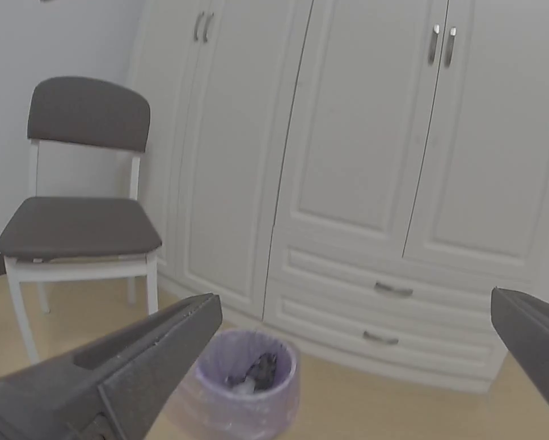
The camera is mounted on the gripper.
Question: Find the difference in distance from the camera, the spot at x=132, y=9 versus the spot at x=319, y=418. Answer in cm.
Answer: 39.8 centimeters more distance.

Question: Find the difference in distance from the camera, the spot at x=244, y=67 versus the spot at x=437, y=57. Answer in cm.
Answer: 26.4 centimeters more distance.

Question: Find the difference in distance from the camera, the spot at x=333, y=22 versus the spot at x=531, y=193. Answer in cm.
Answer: 12.8 centimeters more distance.

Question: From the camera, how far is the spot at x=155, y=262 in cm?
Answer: I'd say 76.5 centimeters.

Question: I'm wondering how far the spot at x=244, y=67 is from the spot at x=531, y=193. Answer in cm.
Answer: Roughly 93.0 centimeters in a straight line.

